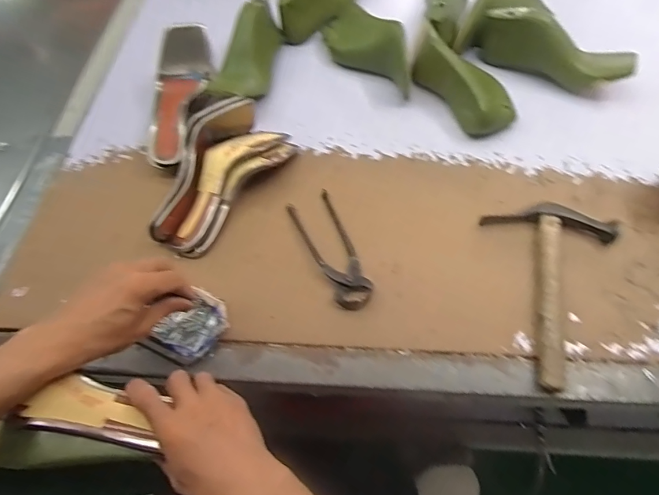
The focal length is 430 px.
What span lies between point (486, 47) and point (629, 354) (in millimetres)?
505

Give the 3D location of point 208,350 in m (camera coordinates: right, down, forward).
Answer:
(-0.130, 0.110, 0.460)

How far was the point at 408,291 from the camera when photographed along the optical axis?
509 mm

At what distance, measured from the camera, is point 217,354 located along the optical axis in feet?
1.536

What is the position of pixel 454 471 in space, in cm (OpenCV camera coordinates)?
(19.5, 34.7, 66.7)

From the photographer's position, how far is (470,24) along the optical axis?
67.8 centimetres

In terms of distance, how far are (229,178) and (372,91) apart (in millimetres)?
277

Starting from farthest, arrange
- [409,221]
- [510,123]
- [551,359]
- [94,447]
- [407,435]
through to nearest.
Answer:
[407,435] → [510,123] → [409,221] → [551,359] → [94,447]

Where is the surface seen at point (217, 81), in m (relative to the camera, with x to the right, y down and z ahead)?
(-0.171, -0.253, 0.655)

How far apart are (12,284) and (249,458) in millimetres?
381

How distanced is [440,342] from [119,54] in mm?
687

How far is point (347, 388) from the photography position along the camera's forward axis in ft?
1.495

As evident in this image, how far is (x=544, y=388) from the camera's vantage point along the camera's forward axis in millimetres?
439

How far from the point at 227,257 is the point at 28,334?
9.00 inches

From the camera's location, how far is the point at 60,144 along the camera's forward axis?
651mm

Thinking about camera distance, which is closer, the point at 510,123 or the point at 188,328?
the point at 188,328

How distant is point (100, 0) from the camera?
1120 mm

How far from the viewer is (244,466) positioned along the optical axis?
13.21 inches

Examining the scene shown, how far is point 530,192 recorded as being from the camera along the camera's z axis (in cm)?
56.3

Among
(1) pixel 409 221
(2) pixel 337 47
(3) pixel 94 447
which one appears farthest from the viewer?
(2) pixel 337 47

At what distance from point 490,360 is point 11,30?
119.4 centimetres

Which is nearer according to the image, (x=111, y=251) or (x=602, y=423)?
(x=111, y=251)

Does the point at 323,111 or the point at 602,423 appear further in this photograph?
the point at 602,423
